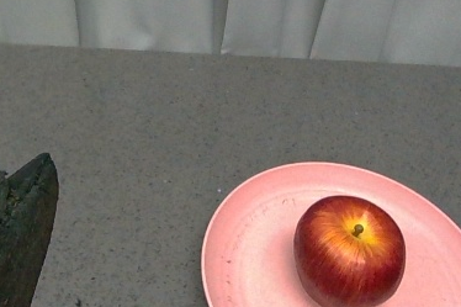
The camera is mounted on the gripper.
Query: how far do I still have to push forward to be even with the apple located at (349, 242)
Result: about 16.0 cm
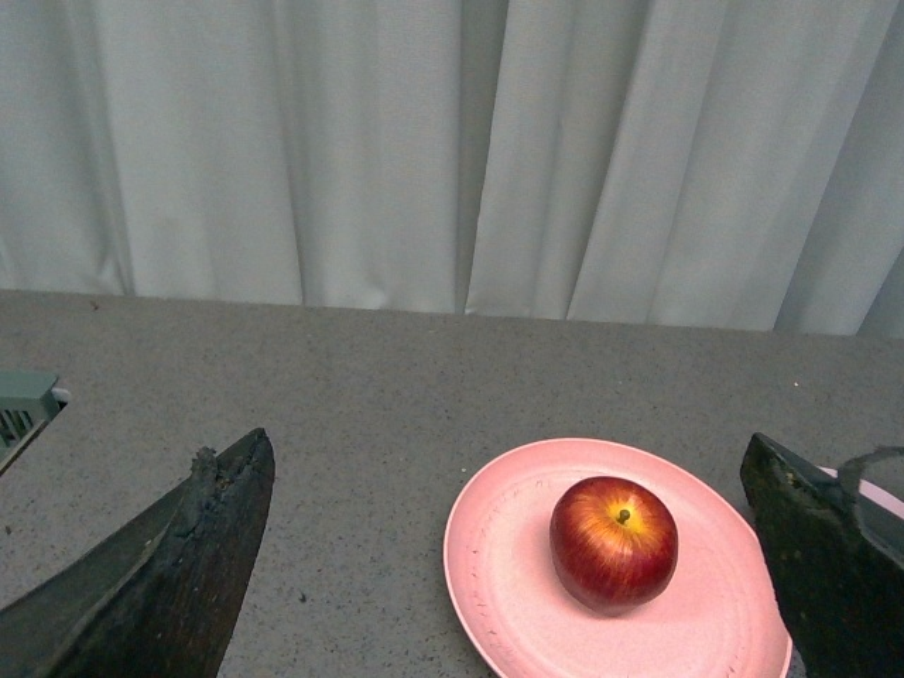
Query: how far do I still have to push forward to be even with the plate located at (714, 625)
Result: about 14.7 cm
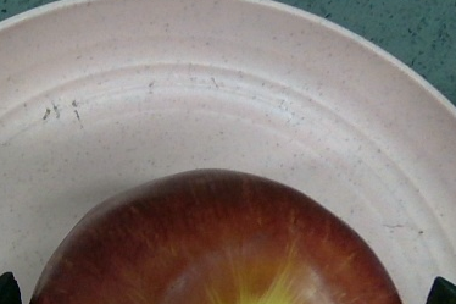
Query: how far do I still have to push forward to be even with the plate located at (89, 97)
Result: about 8.1 cm
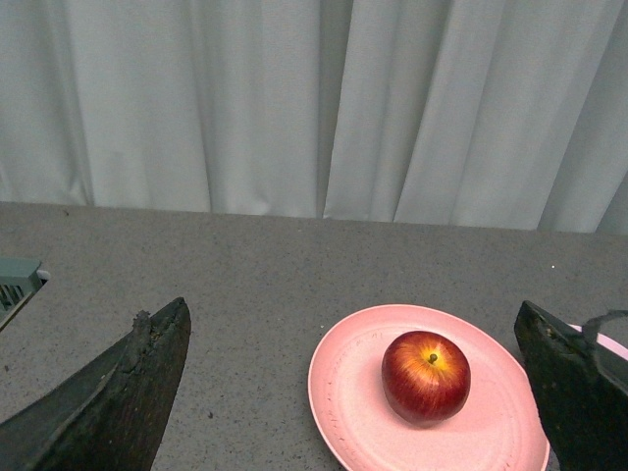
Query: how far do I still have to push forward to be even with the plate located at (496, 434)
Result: about 14.8 cm
